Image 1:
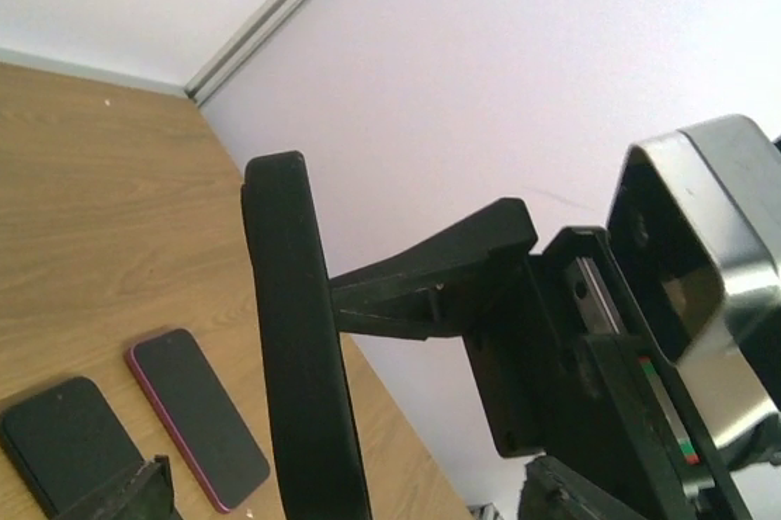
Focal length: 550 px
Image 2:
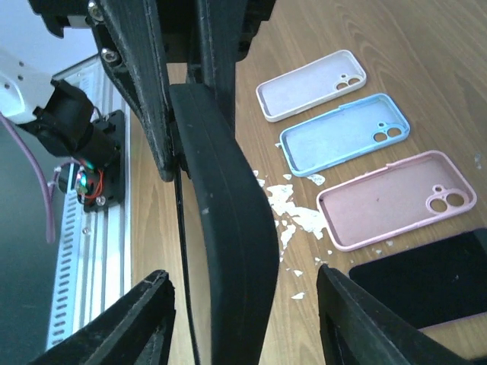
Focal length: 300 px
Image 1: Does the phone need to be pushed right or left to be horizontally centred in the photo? Right.
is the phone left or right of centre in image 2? Right.
